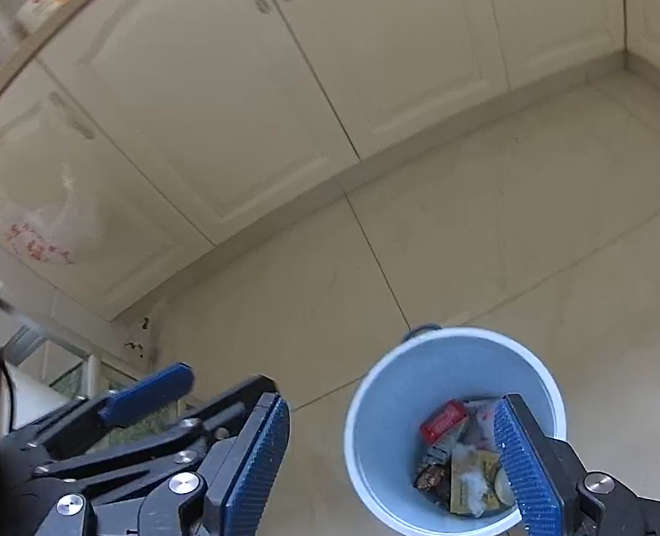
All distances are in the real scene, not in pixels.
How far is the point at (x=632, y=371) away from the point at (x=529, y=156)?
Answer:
56.7 cm
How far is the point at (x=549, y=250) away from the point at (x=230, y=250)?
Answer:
79.3 cm
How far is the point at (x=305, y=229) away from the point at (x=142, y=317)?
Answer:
56.9 cm
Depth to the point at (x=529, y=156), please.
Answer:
89.0 cm
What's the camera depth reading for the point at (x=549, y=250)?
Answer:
73.9 cm
